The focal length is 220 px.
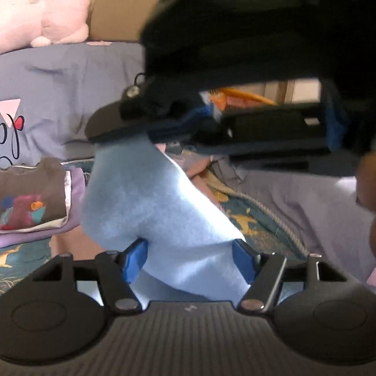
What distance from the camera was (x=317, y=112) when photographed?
8.5 centimetres

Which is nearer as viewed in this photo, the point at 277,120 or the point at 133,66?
the point at 277,120

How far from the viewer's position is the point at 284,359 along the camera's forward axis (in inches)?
1.36

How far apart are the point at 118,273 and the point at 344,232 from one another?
0.430m

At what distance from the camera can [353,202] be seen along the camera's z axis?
336 millimetres

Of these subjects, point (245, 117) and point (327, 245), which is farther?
point (327, 245)

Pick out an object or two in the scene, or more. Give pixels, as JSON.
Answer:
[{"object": "blue scarf", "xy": [152, 208]}]

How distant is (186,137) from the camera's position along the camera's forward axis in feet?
0.351

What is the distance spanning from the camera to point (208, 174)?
29.41 inches

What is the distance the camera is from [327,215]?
1.234 feet

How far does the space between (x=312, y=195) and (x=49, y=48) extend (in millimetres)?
907

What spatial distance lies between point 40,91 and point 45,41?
19.8 cm

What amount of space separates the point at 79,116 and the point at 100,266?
688 mm

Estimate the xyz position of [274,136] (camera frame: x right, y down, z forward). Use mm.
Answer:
(42, -25, 97)

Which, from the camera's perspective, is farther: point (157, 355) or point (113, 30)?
point (113, 30)

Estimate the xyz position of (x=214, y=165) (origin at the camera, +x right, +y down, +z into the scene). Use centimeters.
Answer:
(8.8, -7.6, 71.8)

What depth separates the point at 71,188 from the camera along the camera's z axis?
48.9 cm

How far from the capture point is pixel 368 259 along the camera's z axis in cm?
28.0
